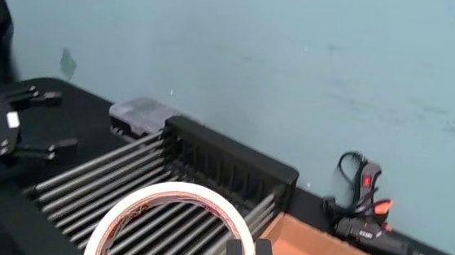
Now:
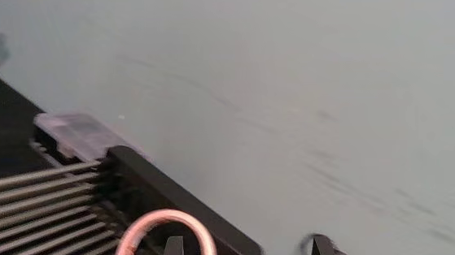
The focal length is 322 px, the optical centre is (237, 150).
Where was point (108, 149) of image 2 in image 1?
[166, 121]
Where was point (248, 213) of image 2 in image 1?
[290, 148]
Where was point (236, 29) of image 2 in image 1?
out of view
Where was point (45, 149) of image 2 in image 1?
[122, 132]
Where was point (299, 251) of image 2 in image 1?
[338, 168]
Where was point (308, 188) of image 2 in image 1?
[333, 115]
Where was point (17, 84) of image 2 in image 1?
[88, 86]
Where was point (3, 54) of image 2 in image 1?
[72, 64]
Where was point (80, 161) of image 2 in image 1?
[149, 133]
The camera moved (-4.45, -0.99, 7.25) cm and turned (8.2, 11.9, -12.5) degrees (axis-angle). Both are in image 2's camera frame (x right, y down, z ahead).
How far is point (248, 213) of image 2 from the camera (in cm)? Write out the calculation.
Same point in image 1: (290, 148)
Lens distortion: small
With the camera's turn undone = (290, 148) rotated by (-8.2, -11.9, 12.5) degrees = (217, 198)
Parallax in x = 217 − 248 = -31 px
Pixels from centre = 217 − 237 = -20 px
Depth = (focal length × move right − pixels from centre × move ahead) / parallax = (322 × (-4.45) − (-20) × 7.25) / (-31) = (-1432.9 − (-145)) / (-31) = -1287.9 / (-31) = 41.5 cm
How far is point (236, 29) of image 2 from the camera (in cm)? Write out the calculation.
Same point in image 1: out of view, so can't triangulate
Depth by eye ≈ 39.6 cm
